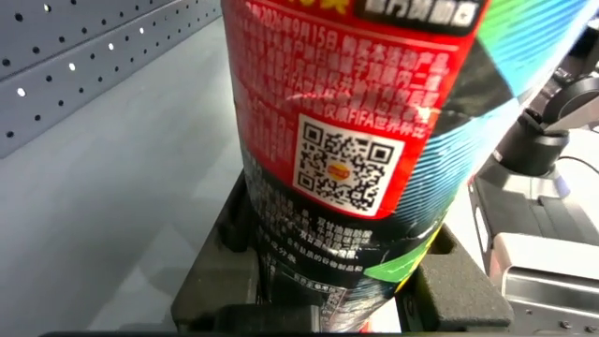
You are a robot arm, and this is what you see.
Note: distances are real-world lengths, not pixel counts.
**Question:** If I drew a straight line from pixel (x=213, y=133) to pixel (x=149, y=223), how long would it be? No need to be exact. Don't use digits.
**Answer:** One hundred nine millimetres

**Question:** Is pixel (x=59, y=38) less than 600 millimetres from the camera? Yes or no?
**Answer:** Yes

**Question:** Please tell me whether pixel (x=149, y=223) or pixel (x=33, y=153) is farther from the camera.
**Answer:** Pixel (x=33, y=153)

